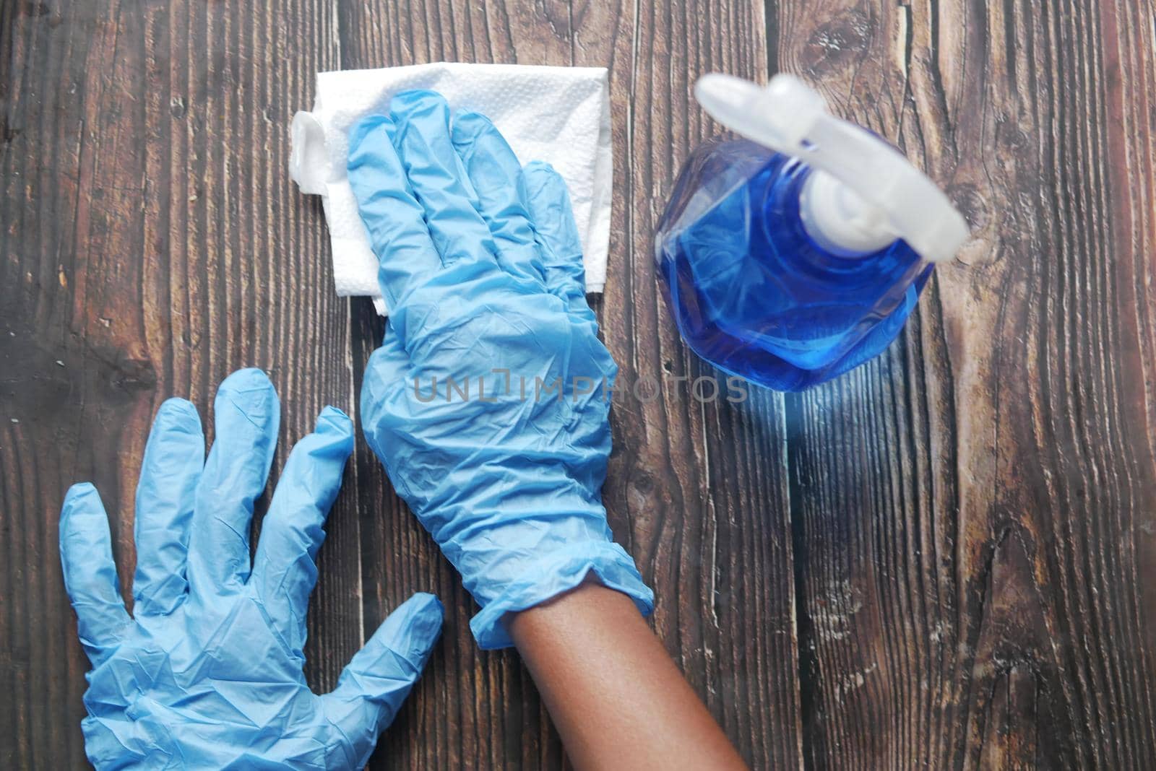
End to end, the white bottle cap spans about 3.6 inches.
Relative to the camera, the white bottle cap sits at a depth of 12.7 inches.
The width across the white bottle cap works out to 1.3 inches.
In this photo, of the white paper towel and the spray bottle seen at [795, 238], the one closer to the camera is the spray bottle.
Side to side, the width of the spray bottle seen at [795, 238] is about 4.2 inches.
